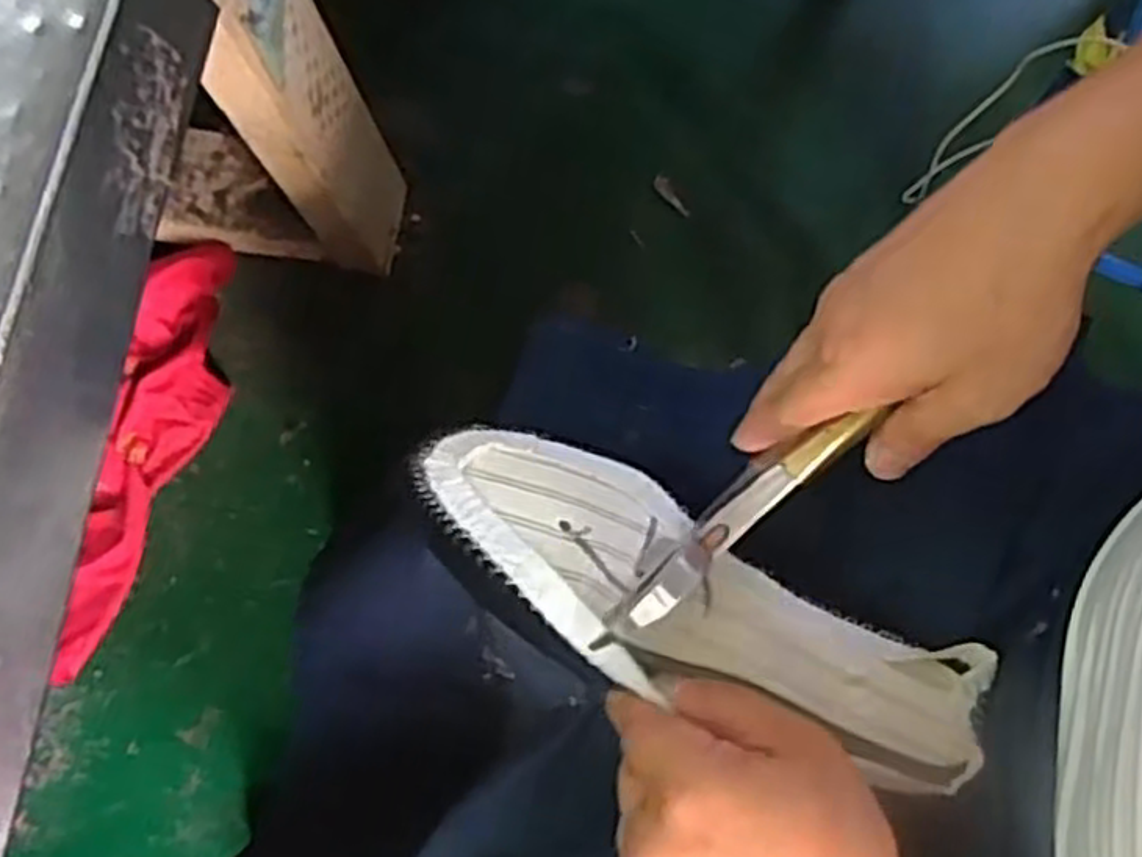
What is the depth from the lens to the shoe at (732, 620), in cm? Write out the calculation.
Opposite edges: (412, 471), (982, 762)
Actual size across the line of sight ≈ 26.1 cm
Size in the image = √((982 − 412)² + (762 − 471)²) = 640 px
Focal length ≈ 1070 px
Depth = focal length × actual size ÷ size in the image = 1070 × 26.1 ÷ 640 = 43.6 cm
